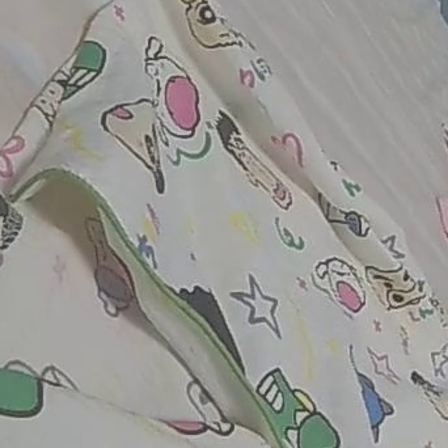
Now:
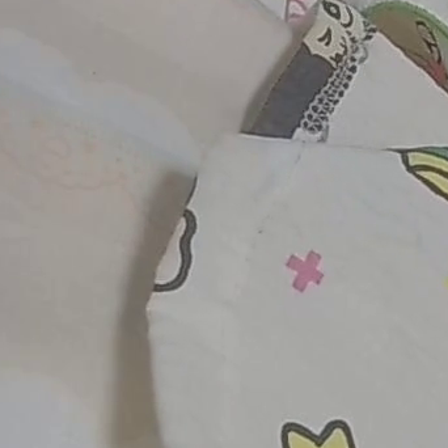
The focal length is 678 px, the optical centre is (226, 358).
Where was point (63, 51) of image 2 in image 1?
out of view
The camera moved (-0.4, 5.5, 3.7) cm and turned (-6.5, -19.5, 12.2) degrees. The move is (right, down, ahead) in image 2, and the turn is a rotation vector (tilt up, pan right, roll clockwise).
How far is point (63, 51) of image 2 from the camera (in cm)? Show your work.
Match in image 1: out of view, so can't triangulate
Depth by eye ≈ 14.5 cm
